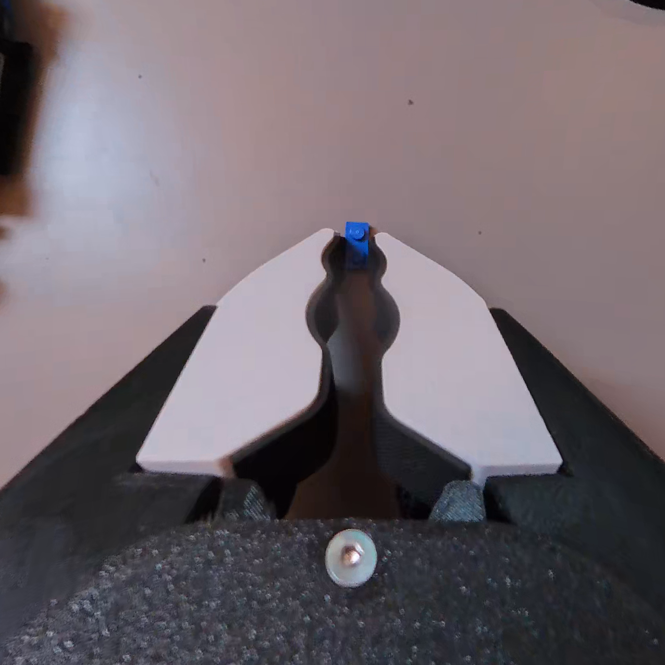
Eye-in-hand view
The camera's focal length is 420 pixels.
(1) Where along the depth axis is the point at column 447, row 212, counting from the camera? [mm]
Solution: Depth: 143 millimetres.
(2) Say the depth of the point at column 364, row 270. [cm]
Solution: 14.3 centimetres.
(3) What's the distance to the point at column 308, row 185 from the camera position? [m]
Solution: Roughly 0.143 metres.
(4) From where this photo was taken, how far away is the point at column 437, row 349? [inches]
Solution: Looks like 3.3 inches.
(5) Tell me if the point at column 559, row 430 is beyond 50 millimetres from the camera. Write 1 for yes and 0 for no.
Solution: 1
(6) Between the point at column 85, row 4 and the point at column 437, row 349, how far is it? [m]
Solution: Straight line: 0.176 metres.
